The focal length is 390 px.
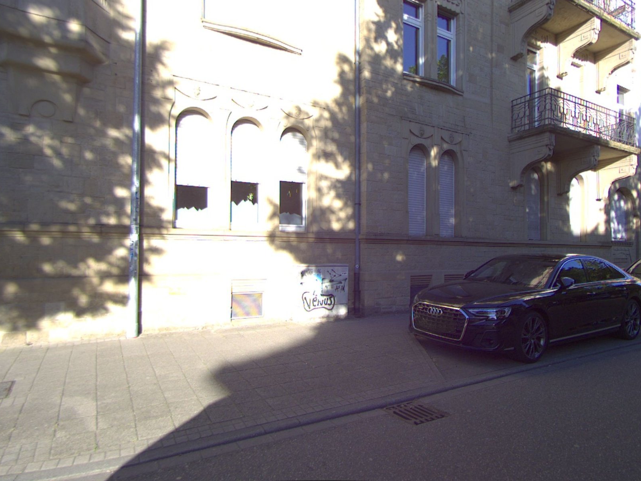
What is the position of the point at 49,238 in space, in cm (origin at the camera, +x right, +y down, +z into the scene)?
(-407, -3, 600)

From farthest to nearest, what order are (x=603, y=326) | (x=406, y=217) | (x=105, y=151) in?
(x=406, y=217), (x=603, y=326), (x=105, y=151)

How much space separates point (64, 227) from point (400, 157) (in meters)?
6.69

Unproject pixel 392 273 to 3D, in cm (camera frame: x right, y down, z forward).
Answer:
(161, 71, 881)

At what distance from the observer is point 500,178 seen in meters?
10.8

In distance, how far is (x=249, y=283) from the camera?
7548 millimetres

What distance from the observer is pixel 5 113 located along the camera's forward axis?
5776 mm

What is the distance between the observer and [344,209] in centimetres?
859

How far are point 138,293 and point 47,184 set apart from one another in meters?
2.05

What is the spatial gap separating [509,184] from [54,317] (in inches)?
426

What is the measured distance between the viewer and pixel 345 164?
8.64 metres

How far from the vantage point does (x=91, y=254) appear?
631 cm

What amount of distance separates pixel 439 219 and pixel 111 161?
735 centimetres

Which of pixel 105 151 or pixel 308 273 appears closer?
pixel 105 151

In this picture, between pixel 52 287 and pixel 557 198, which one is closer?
pixel 52 287

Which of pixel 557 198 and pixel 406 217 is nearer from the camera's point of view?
pixel 406 217

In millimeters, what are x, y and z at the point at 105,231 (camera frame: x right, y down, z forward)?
(-3399, -145, 6302)

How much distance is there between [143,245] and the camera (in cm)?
664

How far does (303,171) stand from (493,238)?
559cm

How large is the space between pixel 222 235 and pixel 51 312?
9.28 feet

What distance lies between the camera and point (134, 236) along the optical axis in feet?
21.1

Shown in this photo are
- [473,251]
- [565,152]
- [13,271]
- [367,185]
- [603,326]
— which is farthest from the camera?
[565,152]

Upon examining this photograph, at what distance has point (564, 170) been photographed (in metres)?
11.8
